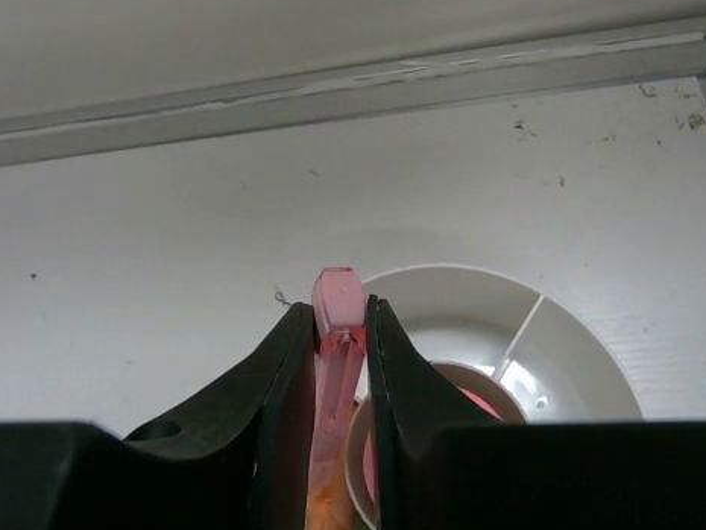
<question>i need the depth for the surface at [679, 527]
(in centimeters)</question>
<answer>3.0 cm</answer>
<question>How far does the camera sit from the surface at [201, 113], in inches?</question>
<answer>16.0 in</answer>
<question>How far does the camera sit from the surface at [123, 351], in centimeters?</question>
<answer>35.2 cm</answer>
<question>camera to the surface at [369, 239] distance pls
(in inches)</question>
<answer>13.9 in</answer>
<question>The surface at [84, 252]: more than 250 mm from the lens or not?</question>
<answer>yes</answer>
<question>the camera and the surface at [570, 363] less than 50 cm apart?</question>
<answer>yes</answer>
